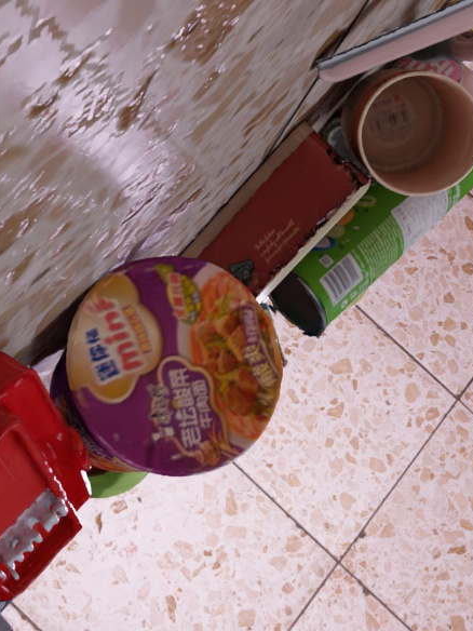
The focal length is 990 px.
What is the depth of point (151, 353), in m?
0.473
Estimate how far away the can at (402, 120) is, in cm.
82.1
